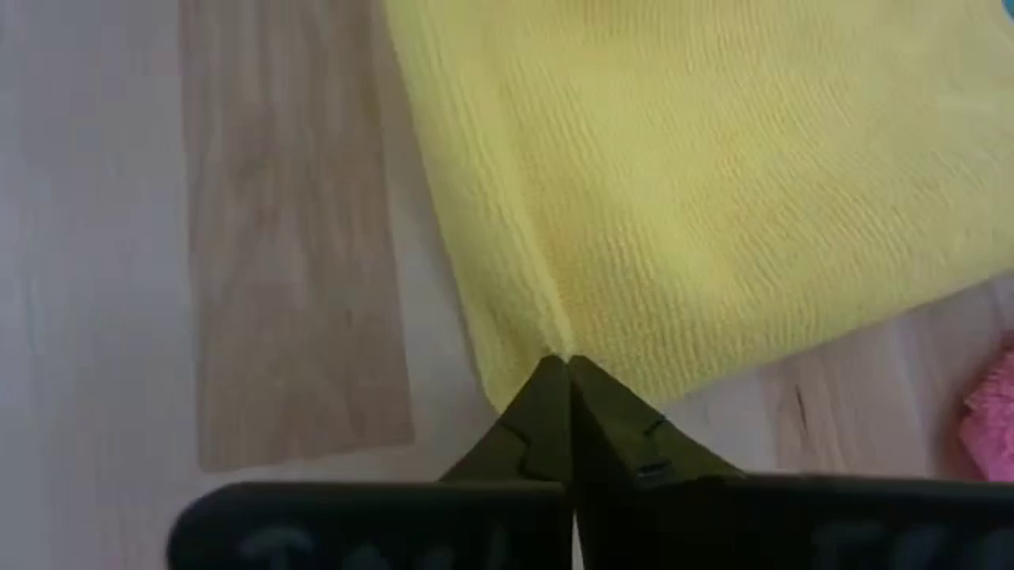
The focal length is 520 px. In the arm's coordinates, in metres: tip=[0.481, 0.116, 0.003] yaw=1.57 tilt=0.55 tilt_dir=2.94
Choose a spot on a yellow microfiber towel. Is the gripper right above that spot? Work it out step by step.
Yellow microfiber towel: at (720, 165)
Where the gripper would land: (546, 375)
Offset right in the image ≈ 0.041 m
Offset up in the image ≈ 0.050 m
Image right, in the arm's axes = (cos(yaw), sin(yaw)) = (cos(1.57), sin(1.57)) = (0.001, 1.000)
Image up, in the arm's axes = (-sin(yaw), cos(yaw)) = (-1.000, 0.001)
Move = offset right × image right + offset up × image up = 0.041 × (0.001, 1.000) + 0.050 × (-1.000, 0.001) = (-0.050, 0.041) m
New position = tip + move = (0.481, 0.116) + (-0.050, 0.041) = (0.431, 0.157) m
Length of the move = √((-0.050)² + 0.041²) = 0.065 m
Lined up (within 0.02 m)? 0.065 ≥ 0.02, so no
